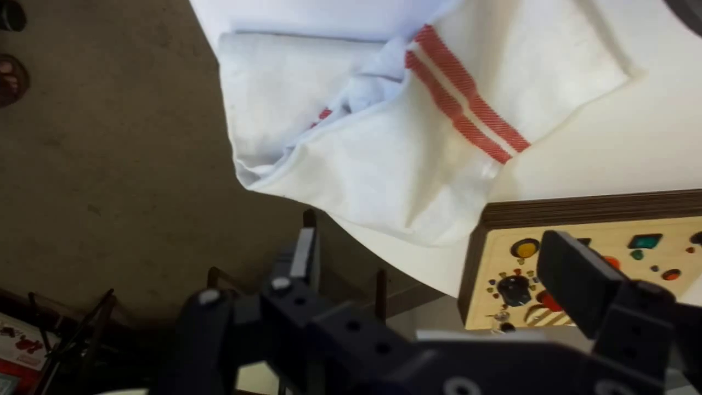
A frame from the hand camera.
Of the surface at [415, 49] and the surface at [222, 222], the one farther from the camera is the surface at [222, 222].
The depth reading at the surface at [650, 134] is 28.2 centimetres.
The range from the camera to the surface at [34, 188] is 122.8 centimetres.
